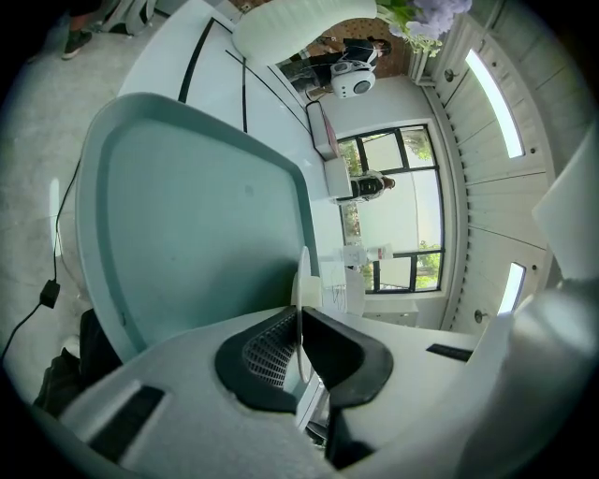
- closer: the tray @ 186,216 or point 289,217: the tray @ 186,216
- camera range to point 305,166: 0.9 ft
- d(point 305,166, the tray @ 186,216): 0.9 ft
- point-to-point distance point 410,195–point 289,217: 10.5 ft
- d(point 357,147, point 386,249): 7.2 ft
